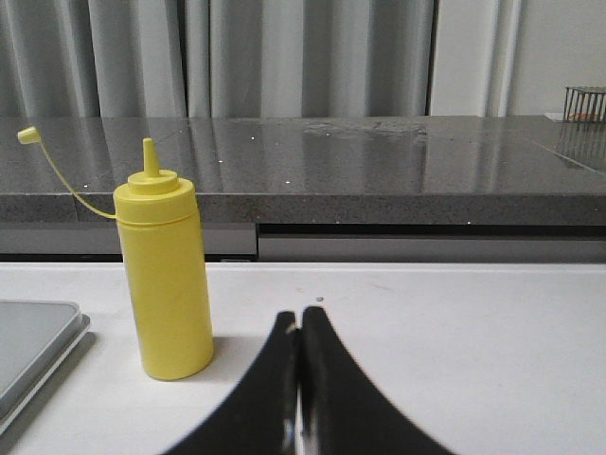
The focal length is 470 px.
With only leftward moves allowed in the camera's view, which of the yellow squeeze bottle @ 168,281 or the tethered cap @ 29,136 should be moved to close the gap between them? the yellow squeeze bottle
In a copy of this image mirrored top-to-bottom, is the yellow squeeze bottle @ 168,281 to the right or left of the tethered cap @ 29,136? right
